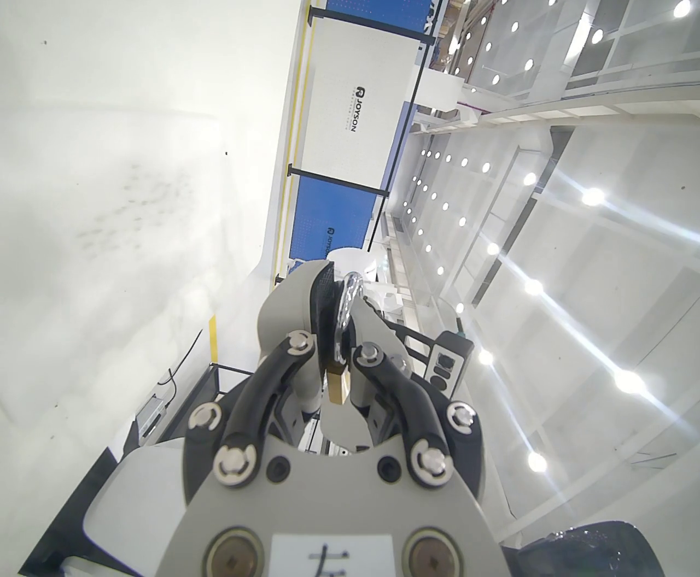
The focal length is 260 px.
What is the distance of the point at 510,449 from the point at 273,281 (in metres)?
7.35

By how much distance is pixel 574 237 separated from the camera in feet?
22.10

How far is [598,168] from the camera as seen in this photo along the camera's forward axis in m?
6.44

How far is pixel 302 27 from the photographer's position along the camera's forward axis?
2291 mm

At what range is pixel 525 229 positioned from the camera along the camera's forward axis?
805.6 cm

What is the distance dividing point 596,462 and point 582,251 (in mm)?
4990

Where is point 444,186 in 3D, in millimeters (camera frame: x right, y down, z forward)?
(4445, -4399, 11019)

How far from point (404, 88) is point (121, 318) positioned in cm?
315.3

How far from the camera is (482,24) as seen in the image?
9.54m

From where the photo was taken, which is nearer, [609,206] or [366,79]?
[366,79]

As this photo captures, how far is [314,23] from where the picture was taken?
234.1 centimetres

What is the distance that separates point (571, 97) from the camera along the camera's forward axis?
276.98 inches

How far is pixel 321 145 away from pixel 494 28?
12.30 meters

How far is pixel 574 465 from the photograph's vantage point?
542.0cm

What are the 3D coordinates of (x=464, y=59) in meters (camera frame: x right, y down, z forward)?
(4.997, -9.342, 9.984)

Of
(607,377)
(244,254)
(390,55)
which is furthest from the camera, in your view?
(607,377)

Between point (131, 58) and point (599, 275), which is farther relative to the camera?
point (599, 275)

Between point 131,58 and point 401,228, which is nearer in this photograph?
point 131,58

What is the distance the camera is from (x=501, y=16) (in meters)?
8.96

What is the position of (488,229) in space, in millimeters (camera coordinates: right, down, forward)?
(5210, -2121, 9108)

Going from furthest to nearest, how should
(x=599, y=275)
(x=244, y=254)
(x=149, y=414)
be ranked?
(x=599, y=275) > (x=149, y=414) > (x=244, y=254)

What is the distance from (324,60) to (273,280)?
2.76m

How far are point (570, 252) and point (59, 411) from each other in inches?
363.42
